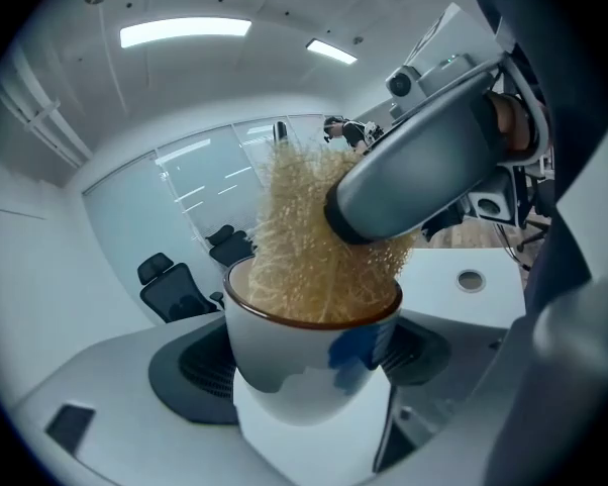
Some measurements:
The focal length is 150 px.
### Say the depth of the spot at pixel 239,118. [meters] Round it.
The camera is 1.81 meters from the spot at pixel 239,118.

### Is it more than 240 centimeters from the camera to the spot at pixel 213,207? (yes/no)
no

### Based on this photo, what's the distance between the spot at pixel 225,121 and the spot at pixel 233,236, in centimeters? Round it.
Estimated: 172 centimeters.

